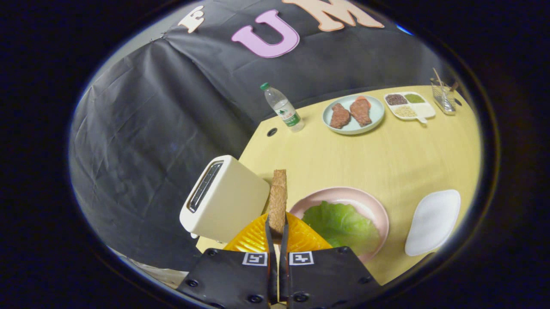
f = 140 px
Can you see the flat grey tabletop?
No.
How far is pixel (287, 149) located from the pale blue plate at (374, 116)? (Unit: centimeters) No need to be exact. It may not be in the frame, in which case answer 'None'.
31
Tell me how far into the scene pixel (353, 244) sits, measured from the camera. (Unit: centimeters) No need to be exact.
16
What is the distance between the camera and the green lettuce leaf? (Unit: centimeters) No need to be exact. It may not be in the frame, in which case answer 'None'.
20
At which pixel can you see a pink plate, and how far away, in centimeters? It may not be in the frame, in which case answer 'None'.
(365, 204), 20 centimeters
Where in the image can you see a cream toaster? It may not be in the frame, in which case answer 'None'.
(223, 199)
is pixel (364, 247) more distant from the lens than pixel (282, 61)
No.
